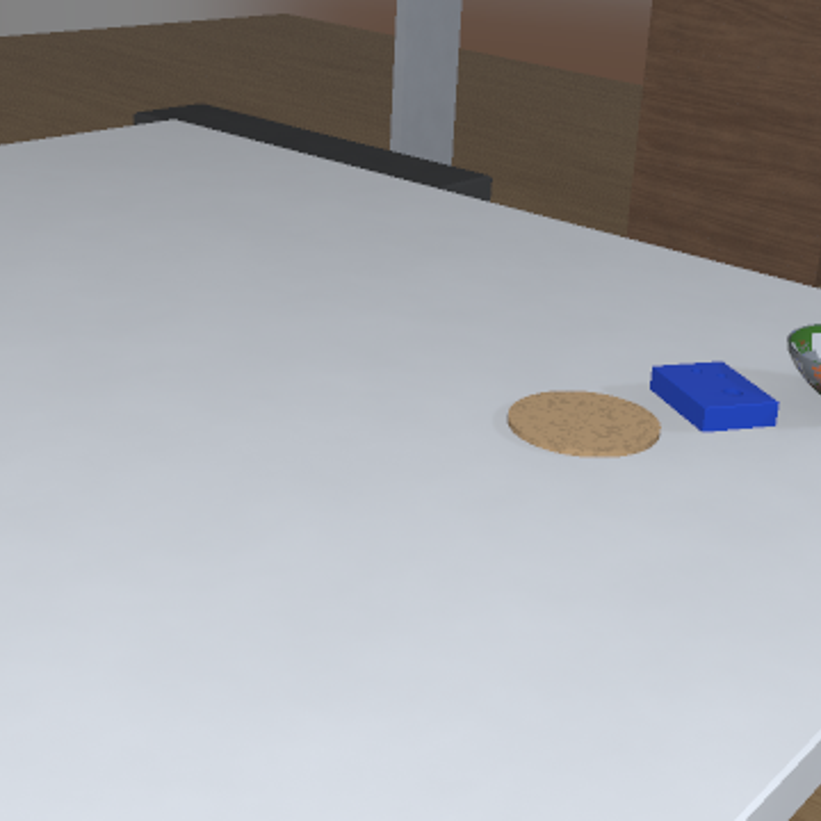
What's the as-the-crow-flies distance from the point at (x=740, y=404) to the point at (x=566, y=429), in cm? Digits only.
10
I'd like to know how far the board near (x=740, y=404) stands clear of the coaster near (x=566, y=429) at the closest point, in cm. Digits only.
2
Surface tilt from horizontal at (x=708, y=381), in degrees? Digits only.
0
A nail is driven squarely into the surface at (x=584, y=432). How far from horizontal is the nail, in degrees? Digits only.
90
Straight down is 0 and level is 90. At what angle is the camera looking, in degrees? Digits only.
67
